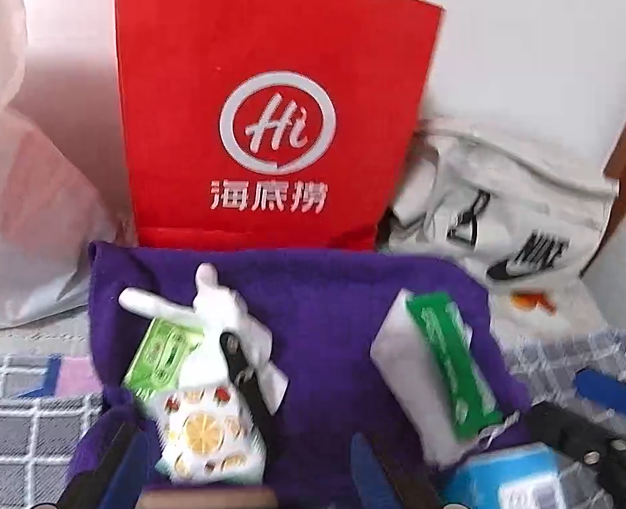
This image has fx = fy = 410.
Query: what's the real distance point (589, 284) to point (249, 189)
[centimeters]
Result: It's about 68.3 centimeters.
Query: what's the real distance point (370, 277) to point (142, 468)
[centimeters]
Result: It's about 32.0 centimeters.
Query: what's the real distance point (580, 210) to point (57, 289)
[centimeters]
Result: It's about 56.4 centimeters.
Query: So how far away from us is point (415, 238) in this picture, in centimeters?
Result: 43.0 centimeters.
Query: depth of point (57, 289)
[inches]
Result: 10.8 inches or so.
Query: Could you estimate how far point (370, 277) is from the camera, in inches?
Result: I'd say 15.5 inches.
